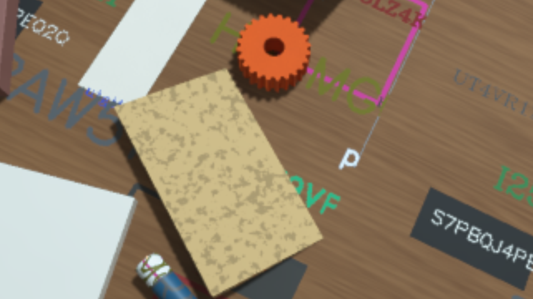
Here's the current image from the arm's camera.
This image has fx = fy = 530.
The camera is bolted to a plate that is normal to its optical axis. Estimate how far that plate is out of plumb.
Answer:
roughly 71°
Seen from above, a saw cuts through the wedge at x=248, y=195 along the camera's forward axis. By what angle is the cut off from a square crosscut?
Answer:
roughly 62°
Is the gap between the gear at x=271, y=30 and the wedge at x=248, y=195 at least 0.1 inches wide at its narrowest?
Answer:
yes
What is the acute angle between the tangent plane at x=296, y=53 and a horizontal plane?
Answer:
roughly 1°
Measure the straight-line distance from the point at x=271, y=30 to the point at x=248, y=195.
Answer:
roughly 2.9 inches
